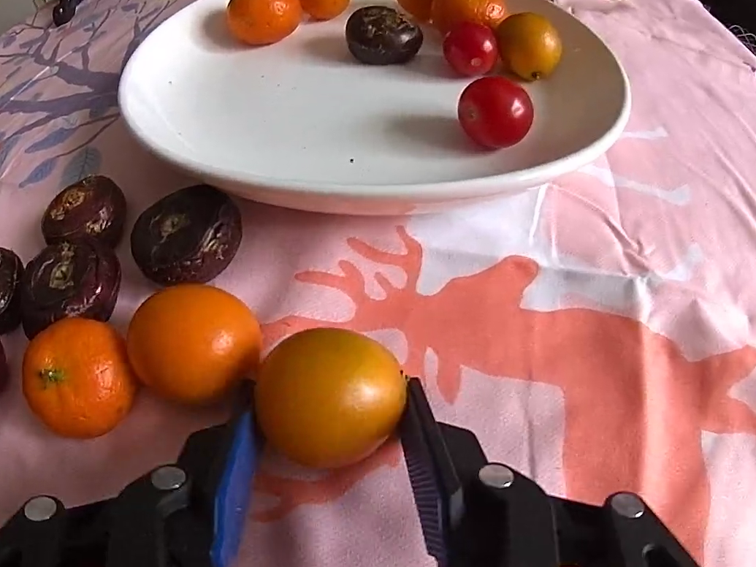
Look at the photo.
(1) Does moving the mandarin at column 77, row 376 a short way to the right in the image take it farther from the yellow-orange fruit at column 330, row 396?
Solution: no
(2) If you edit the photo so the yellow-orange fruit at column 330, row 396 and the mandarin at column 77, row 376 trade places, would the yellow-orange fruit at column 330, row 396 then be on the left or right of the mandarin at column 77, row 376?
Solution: left
